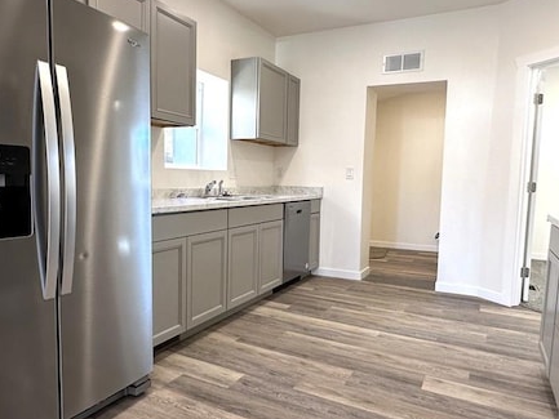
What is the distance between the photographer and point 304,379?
2282mm

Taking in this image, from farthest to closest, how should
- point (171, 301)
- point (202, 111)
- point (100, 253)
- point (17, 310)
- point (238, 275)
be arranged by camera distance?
point (202, 111) → point (238, 275) → point (171, 301) → point (100, 253) → point (17, 310)

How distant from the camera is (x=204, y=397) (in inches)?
81.5

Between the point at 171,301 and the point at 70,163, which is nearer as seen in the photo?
the point at 70,163

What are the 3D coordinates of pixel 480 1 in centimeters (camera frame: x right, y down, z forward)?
(183, -189, 370)

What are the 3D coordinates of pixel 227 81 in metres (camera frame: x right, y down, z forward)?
(-0.51, -1.25, 3.99)

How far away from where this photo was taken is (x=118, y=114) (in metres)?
1.80

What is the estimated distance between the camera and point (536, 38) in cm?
340

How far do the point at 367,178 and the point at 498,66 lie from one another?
5.34ft

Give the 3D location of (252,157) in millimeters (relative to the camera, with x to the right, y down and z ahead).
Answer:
(-296, -562, 4442)

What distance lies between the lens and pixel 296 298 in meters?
3.79

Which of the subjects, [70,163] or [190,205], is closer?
[70,163]

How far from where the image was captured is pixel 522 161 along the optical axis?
3.53 m

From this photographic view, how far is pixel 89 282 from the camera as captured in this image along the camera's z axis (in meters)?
1.73

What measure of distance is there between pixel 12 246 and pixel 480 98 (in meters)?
3.93

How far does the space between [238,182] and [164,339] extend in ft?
6.85

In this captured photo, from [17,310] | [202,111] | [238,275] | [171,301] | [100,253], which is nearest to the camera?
[17,310]

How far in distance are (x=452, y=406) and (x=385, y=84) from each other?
10.5ft

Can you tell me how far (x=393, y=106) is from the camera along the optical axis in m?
6.44

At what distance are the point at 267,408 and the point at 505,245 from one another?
9.06 ft

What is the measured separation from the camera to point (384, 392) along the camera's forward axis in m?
2.16

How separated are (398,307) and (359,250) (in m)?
0.99
